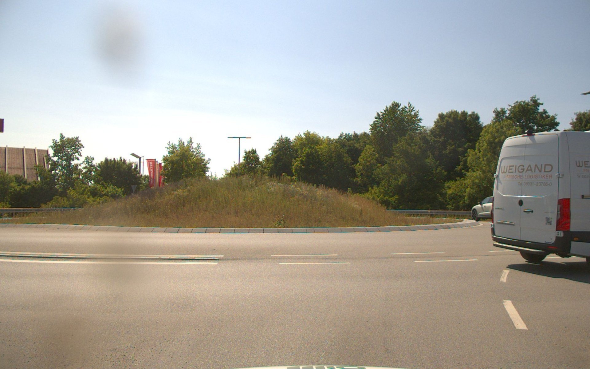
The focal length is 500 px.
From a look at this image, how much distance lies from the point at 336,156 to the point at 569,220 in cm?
6144

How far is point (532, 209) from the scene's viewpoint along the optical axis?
9332 mm

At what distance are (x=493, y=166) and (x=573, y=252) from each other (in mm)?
2252

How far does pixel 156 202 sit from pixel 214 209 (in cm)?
495

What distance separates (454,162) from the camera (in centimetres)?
6535

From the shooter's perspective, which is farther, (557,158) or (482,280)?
(557,158)

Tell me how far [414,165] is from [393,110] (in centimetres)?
2092

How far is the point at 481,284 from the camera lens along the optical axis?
7953 millimetres

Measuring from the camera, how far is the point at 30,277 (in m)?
8.36

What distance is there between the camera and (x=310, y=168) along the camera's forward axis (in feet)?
228

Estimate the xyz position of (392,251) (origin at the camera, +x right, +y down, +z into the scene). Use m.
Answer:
(2.32, 1.65, 12.38)

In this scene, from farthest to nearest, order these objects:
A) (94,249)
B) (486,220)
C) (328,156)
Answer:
(328,156) > (94,249) > (486,220)

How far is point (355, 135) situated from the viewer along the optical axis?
77.0m

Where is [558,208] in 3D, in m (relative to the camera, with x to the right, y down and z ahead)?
(4.67, 0.46, 8.96)

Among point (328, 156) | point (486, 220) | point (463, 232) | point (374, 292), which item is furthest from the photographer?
point (328, 156)

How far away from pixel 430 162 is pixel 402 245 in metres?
45.2

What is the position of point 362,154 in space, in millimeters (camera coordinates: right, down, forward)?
(8534, -3467, 67758)

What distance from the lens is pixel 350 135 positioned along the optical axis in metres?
78.7

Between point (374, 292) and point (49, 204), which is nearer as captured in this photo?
point (374, 292)

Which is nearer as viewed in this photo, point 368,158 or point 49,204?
point 49,204

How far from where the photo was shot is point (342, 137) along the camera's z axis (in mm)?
78279

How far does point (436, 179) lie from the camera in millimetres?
55502

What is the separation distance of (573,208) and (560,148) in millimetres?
1068
